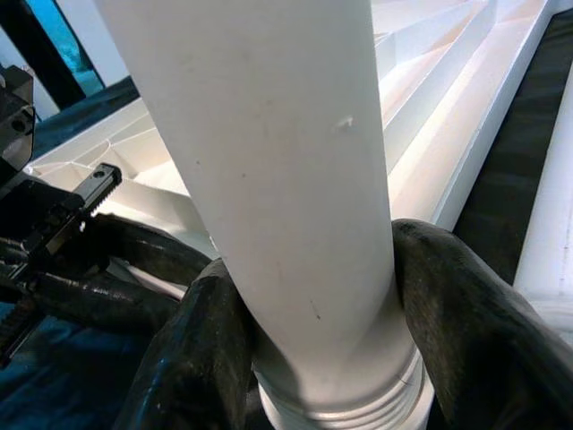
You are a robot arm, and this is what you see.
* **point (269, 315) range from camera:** 7cm
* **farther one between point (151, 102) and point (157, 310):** point (157, 310)
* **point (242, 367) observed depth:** 7cm
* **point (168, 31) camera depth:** 5cm
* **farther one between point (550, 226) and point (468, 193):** point (468, 193)
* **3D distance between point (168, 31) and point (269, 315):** 5cm
